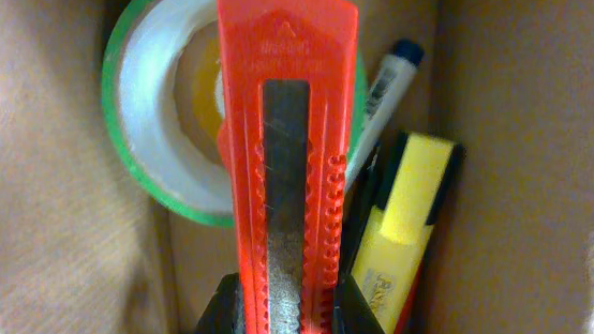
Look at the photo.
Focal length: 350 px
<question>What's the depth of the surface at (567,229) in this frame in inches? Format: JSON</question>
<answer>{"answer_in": 3.3}</answer>
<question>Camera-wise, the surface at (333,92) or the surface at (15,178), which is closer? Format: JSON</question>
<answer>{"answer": "surface at (333,92)"}</answer>
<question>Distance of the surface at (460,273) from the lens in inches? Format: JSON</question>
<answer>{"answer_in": 5.4}</answer>
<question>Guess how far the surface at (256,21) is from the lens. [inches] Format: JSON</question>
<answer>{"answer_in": 2.4}</answer>
